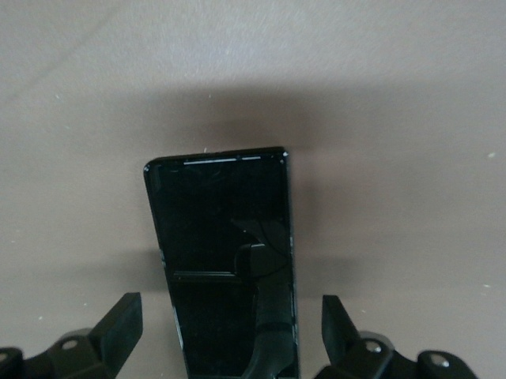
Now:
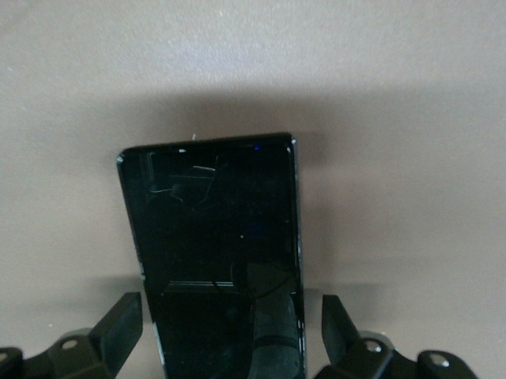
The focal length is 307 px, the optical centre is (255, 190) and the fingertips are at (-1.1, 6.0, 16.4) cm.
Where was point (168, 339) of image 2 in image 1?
[183, 314]
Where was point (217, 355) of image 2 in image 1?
[224, 328]
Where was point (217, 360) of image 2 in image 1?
[224, 332]
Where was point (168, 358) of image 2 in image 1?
[184, 330]
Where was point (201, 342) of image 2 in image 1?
[210, 317]
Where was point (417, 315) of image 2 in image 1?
[396, 287]
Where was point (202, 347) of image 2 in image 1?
[212, 321]
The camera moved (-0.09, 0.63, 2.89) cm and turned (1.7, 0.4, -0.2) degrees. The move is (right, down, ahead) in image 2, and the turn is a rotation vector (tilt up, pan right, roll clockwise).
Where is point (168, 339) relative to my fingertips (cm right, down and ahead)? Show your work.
In image 1: (183, 314)
Lens distortion: small
With the camera's turn undone = (183, 314) rotated by (-1.7, -0.4, 0.2) degrees = (179, 325)
Disparity in y = 325 − 339 = -14 px
Pixels from centre = 325 − 190 = 135 px
Depth = (focal length × move down − pixels from centre × move ahead) / disparity = (307 × 0.63 − 135 × 2.89) / (-14) = (193.41 − 390.15) / (-14) = -196.74 / (-14) = 14.1 cm
Right of the camera = (x − centre x) × depth / focal length = (168 − 255) × 14.1 / 307 = -4.0 cm
Down from the camera = (y − centre y) × depth / focal length = (339 − 190) × 14.1 / 307 = 6.8 cm
From the fingertips = (right, down, depth) − fingertips = (-4.0, 6.8, 14.1) − (-1.1, 6.0, 16.4) = (-2.9, 0.8, -2.3) cm
Would the fingertips close on that exact spot? maybe
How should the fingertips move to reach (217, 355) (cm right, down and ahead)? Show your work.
In image 1: (224, 328)
Lens distortion: small
With the camera's turn undone = (224, 328) rotated by (-1.7, -0.4, 0.2) degrees = (221, 339)
Disparity in y = 339 − 355 = -16 px
Pixels from centre = 339 − 190 = 149 px
Depth = (focal length × move down − pixels from centre × move ahead) / disparity = (307 × 0.63 − 149 × 2.89) / (-16) = (193.41 − 430.61) / (-16) = -237.2 / (-16) = 14.8 cm
Right of the camera = (x − centre x) × depth / focal length = (217 − 255) × 14.8 / 307 = -1.8 cm
Down from the camera = (y − centre y) × depth / focal length = (355 − 190) × 14.8 / 307 = 8.0 cm
From the fingertips = (right, down, depth) − fingertips = (-1.8, 8.0, 14.8) − (-1.1, 6.0, 16.4) = (-0.7, 2.0, -1.6) cm
Would the fingertips close on that exact spot? no
